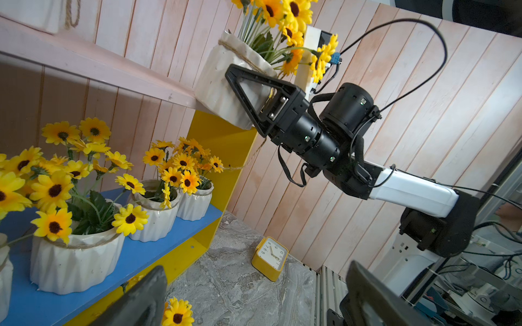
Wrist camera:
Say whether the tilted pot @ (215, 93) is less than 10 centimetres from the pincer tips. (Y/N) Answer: N
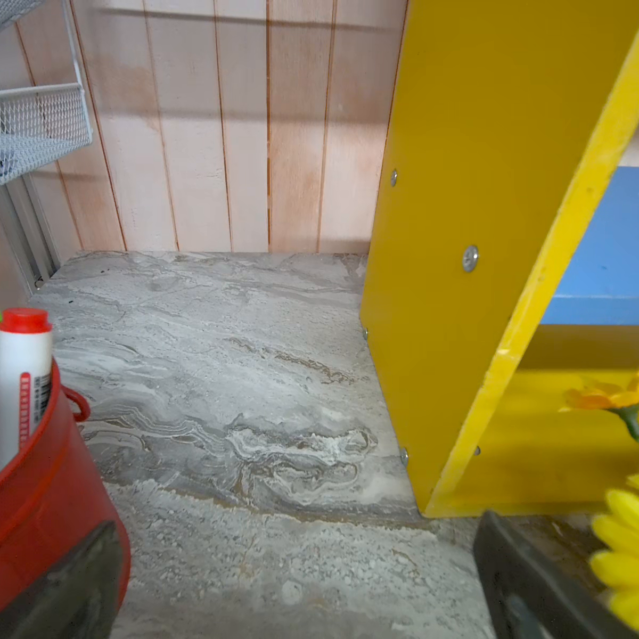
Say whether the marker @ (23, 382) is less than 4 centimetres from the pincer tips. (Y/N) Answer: N
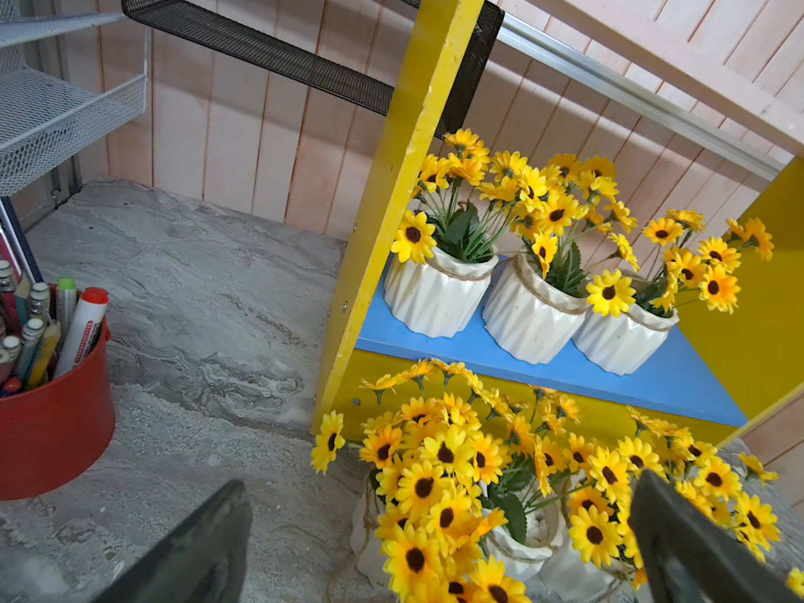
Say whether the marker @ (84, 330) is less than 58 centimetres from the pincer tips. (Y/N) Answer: Y
